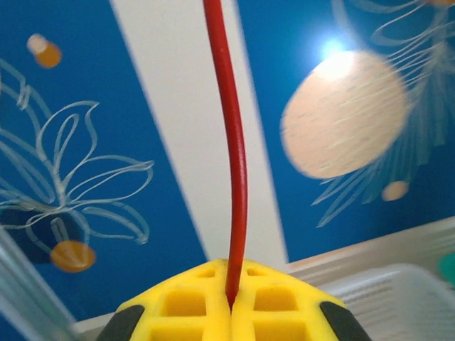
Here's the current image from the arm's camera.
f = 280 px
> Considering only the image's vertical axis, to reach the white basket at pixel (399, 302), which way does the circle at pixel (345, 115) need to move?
Down
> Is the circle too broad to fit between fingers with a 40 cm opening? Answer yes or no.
No
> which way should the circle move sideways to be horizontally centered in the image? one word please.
Left
